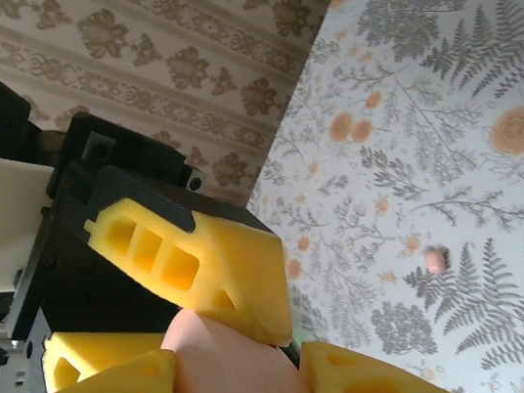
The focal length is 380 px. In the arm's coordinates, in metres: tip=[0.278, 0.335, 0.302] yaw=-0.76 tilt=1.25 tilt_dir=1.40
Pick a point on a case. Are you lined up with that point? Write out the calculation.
Case: at (232, 371)
Going straight down, the gripper lands: right of the image
Gap right in the image ≈ 0.018 m, after correcting for the viewing angle (in raw pixels, the point is left of the landing spot)
Gap up in the image ≈ -0.003 m
Image right, in the arm's axes = (cos(yaw), sin(yaw)) = (cos(-0.76), sin(-0.76)) = (0.725, -0.689)
Image up, in the arm's axes = (-sin(yaw), cos(yaw)) = (0.689, 0.725)
Move = gap right * image right + gap up * image up = 0.018 * (0.725, -0.689) + (-0.003) * (0.689, 0.725) = (0.011, -0.015) m
New position = tip + move = (0.278, 0.335) + (0.011, -0.015) = (0.289, 0.320) m
Distance to move = sqrt(0.011^2 + (-0.015)^2) = 0.019 m
Lined up (within 0.02 m)? 0.019 < 0.02, so yes
